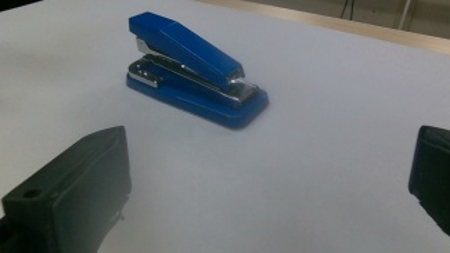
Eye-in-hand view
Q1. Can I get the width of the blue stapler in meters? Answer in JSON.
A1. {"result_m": 0.058}

